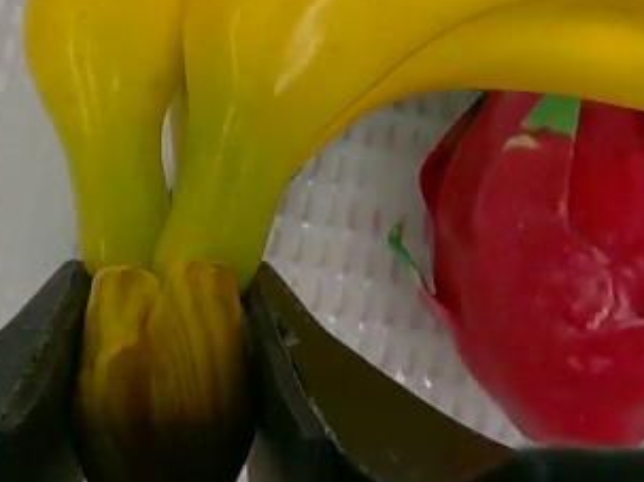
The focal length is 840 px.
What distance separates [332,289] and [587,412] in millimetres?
95

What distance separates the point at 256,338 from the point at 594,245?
0.147 meters

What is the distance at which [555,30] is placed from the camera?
0.144 meters

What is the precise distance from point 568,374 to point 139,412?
0.163m

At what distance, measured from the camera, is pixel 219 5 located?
12.2cm

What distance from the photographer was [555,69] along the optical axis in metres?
0.150

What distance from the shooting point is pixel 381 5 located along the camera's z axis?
0.123 metres

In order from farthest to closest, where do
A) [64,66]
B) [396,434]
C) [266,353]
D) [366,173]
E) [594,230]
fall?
[366,173], [594,230], [64,66], [266,353], [396,434]

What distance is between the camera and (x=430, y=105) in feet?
1.043

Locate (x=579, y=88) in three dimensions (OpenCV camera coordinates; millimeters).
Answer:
(46, -28, 156)

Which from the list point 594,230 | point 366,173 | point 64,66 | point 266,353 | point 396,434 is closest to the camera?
point 396,434

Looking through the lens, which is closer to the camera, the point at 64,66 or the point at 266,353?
the point at 266,353

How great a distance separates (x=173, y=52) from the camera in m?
0.129

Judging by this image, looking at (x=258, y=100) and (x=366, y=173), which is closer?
(x=258, y=100)

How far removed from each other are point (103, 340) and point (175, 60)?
0.046 meters

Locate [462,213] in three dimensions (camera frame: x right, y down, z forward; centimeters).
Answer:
(4.0, -0.9, 25.4)

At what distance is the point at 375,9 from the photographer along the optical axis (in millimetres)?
123

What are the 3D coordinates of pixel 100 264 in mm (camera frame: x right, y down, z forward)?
(-35, 4, 129)

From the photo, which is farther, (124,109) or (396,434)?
(124,109)

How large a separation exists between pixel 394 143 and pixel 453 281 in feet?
0.241

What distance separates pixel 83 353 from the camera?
109 millimetres

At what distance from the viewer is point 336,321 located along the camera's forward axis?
12.13 inches

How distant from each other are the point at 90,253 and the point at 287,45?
0.045 metres
